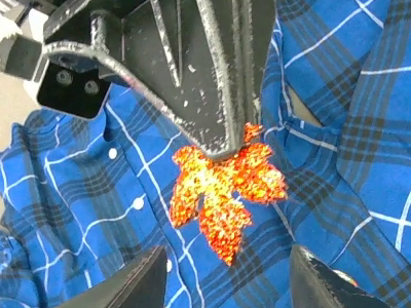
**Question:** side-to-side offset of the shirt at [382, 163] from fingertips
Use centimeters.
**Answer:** Right 12.4 centimeters.

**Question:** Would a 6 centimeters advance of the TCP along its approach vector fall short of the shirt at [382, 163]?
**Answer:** Yes.

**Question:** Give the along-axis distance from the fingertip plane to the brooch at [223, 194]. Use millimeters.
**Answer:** 7 millimeters.

